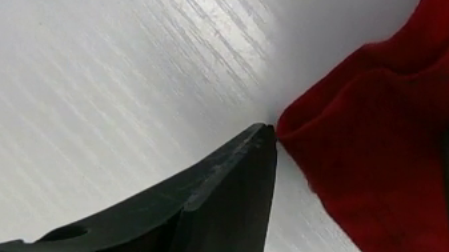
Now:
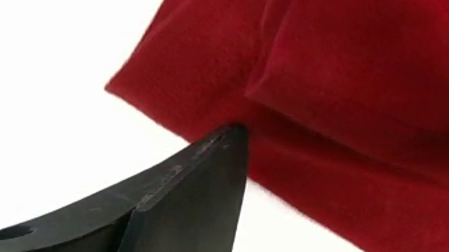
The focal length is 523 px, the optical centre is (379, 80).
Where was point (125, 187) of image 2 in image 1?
on the gripper
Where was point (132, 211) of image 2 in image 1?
on the gripper
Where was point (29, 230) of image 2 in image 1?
on the gripper
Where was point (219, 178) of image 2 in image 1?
on the gripper
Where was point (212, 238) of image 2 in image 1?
on the gripper
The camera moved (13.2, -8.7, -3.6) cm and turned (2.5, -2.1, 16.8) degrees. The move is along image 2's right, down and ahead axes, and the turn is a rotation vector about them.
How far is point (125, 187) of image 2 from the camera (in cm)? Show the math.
Match in image 1: it moves with the camera, so can't triangulate
Depth ≈ 9.9 cm
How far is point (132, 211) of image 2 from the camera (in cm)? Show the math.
Match in image 1: it moves with the camera, so can't triangulate
Depth ≈ 8.7 cm
